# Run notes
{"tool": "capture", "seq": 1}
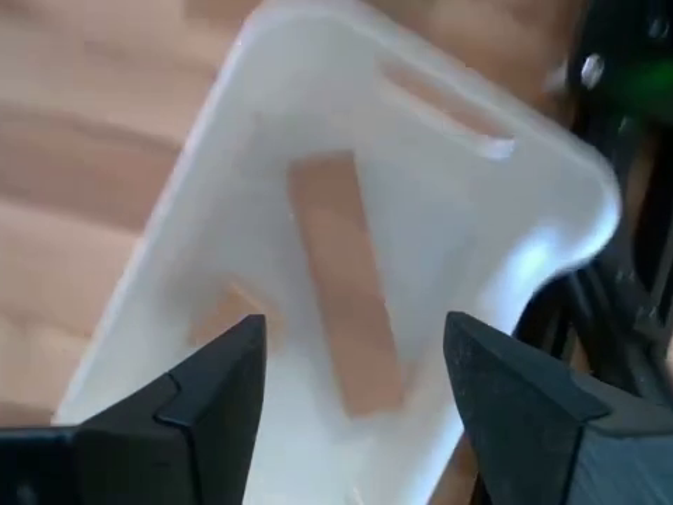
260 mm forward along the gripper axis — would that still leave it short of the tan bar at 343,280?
No

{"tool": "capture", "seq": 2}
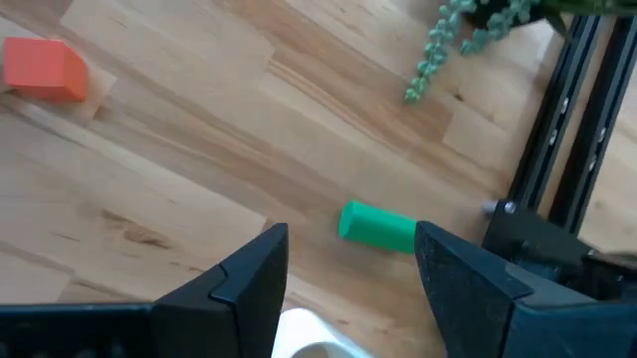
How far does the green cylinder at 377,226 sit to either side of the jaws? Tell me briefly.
My estimate is 31 mm to the right.

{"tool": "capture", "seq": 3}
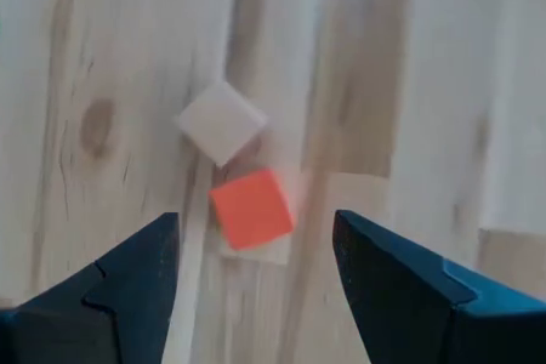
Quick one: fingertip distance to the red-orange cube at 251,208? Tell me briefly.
roughly 63 mm

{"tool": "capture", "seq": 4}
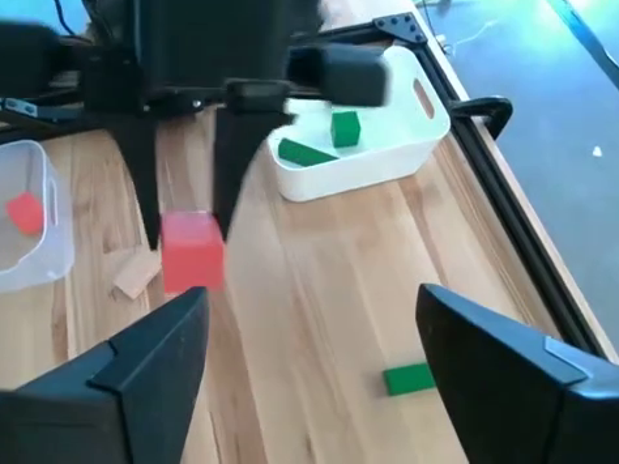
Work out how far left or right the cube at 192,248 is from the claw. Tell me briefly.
I'd say 53 mm to the left.

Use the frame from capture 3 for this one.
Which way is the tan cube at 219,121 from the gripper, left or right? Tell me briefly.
That's left.

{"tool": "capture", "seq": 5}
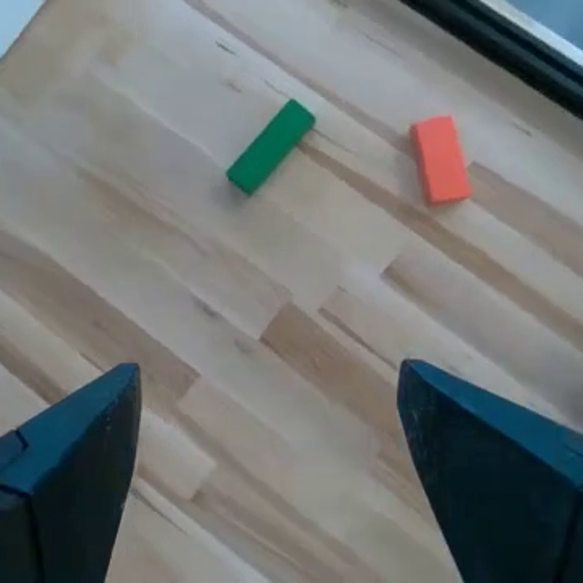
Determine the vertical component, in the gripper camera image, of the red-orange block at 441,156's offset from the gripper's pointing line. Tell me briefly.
A correction of 15 mm up.

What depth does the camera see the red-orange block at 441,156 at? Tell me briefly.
About 376 mm.

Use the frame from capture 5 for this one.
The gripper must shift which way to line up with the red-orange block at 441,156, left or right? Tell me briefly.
Pretty sure it's right.

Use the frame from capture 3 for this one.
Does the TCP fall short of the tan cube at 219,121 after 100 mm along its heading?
No

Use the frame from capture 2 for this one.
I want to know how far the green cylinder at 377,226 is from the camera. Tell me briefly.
The green cylinder at 377,226 sits about 255 mm away.

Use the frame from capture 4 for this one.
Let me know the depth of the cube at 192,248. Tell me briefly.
Its depth is about 208 mm.

